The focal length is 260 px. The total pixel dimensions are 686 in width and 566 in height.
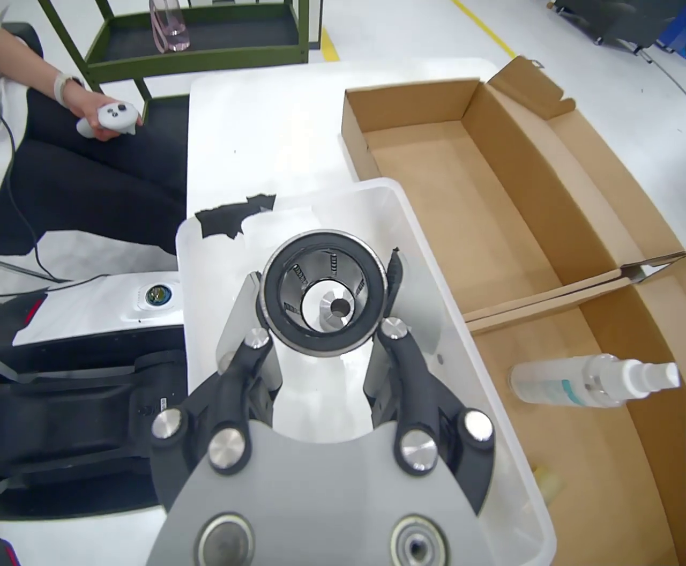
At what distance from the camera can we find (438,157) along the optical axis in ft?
1.227

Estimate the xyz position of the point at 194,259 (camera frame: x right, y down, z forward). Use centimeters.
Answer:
(-11.8, -1.2, 21.5)

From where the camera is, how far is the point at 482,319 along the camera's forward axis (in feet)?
0.705

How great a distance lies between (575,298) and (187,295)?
33.3cm

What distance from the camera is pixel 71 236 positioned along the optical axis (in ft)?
3.164

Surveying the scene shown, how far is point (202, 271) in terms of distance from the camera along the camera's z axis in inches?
9.03

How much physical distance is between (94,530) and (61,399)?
0.850 feet

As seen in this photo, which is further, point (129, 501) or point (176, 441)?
point (129, 501)

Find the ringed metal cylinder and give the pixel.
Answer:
(325, 239)

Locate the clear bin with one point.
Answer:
(423, 241)

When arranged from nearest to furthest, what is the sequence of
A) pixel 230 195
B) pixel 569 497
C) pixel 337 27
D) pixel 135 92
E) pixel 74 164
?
pixel 569 497 → pixel 230 195 → pixel 74 164 → pixel 135 92 → pixel 337 27

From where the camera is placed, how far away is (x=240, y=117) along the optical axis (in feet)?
1.309

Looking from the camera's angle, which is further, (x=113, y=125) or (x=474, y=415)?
(x=113, y=125)

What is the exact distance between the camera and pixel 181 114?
105.6cm

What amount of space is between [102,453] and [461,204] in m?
0.783

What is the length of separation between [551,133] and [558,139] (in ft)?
0.059

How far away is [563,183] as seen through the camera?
0.919 feet

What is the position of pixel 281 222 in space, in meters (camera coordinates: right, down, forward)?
(-0.050, -0.048, 0.238)

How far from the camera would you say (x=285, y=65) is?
76.6 cm
